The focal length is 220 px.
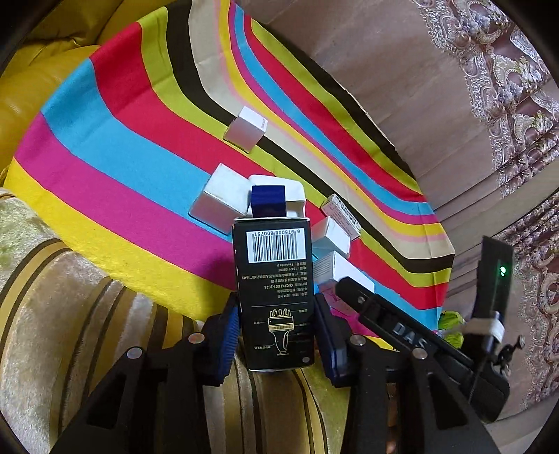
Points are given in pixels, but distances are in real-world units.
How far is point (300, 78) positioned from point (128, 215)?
0.529 m

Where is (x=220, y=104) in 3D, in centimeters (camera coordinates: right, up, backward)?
(-8.5, 20.9, -27.5)

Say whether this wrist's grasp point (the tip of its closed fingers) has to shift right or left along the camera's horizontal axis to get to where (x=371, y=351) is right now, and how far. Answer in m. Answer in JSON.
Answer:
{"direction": "right", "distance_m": 0.037}

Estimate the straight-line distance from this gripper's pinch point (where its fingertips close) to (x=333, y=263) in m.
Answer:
0.091

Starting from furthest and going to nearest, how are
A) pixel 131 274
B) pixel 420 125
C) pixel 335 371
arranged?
pixel 420 125
pixel 131 274
pixel 335 371

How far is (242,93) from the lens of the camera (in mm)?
332

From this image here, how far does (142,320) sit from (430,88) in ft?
2.509

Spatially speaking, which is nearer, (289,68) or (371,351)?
(371,351)

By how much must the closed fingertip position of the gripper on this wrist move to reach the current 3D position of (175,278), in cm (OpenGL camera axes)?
(-7.2, 0.8, -1.0)

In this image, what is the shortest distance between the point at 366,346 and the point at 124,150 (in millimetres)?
226

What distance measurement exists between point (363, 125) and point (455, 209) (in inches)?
20.06

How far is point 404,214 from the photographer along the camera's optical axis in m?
0.616

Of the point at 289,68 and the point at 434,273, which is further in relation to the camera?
the point at 434,273

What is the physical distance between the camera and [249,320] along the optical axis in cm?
10.4

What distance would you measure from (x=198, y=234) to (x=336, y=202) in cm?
21.0

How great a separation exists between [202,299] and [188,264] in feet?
0.092

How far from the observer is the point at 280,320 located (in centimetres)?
10.4

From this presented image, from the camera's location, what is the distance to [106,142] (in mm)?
134

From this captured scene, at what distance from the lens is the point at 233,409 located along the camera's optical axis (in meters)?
0.076

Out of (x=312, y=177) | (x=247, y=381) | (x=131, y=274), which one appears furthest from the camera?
(x=312, y=177)

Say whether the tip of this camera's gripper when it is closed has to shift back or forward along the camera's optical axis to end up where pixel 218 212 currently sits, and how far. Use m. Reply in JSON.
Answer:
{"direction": "forward", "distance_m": 0.034}

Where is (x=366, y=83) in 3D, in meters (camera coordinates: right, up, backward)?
(0.250, 0.434, -0.437)

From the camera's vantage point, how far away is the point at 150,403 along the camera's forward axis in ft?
0.158

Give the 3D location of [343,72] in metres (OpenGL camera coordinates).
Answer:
(0.183, 0.456, -0.430)

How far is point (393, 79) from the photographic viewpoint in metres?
0.400

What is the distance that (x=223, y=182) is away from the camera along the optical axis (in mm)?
165

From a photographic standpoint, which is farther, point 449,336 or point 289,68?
point 449,336
